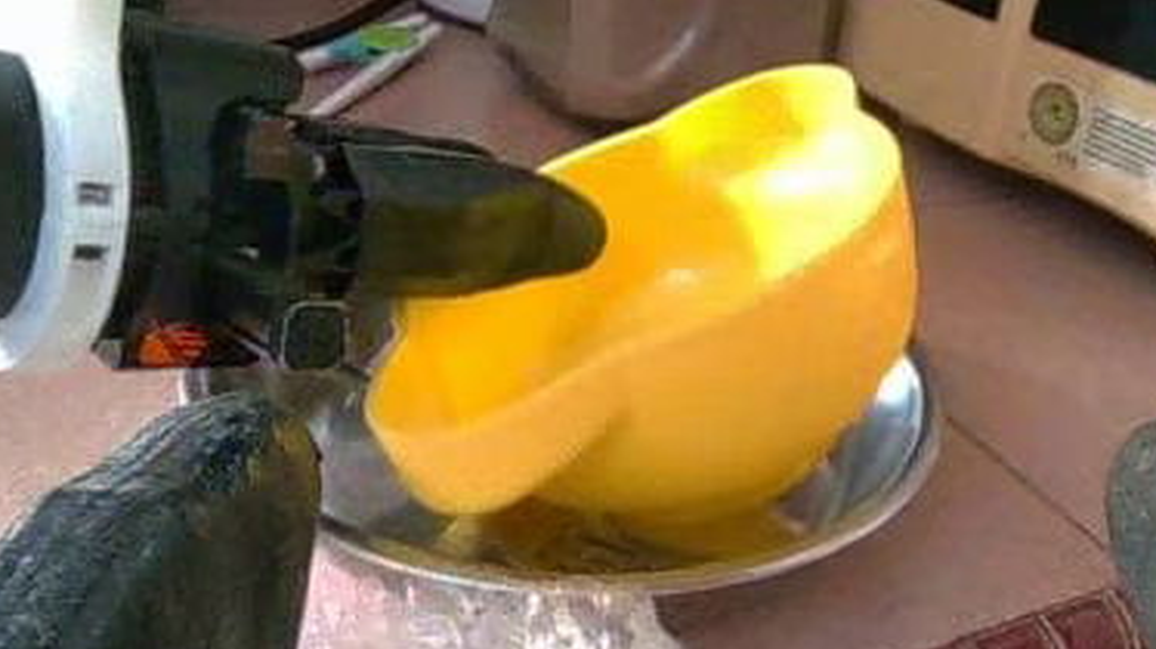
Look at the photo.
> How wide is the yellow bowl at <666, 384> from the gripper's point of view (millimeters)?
102 millimeters
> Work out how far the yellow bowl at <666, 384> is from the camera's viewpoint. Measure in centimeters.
20.2 centimeters
